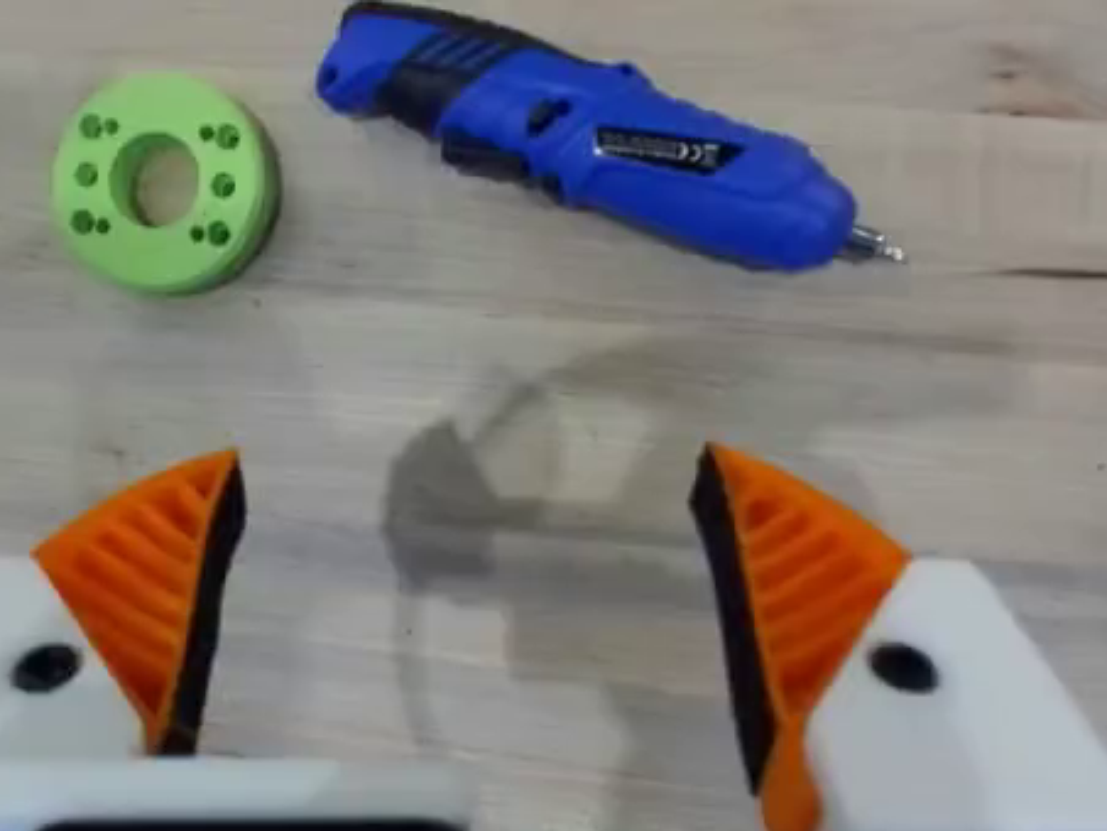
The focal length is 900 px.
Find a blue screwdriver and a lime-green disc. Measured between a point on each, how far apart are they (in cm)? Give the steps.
Blue screwdriver: at (611, 136), depth: about 31.9 cm
Lime-green disc: at (167, 182), depth: about 37.7 cm
Offset across the image: about 17.6 cm
Depth offset = 37.7 - 31.9 = 5.8 cm
Distance = sqrt(offset across the image^2 + depth offset^2) = sqrt(17.6^2 + 5.8^2) = 18.5 cm
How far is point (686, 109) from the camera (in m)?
0.322
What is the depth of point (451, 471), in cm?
36.9
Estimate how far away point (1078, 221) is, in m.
0.339
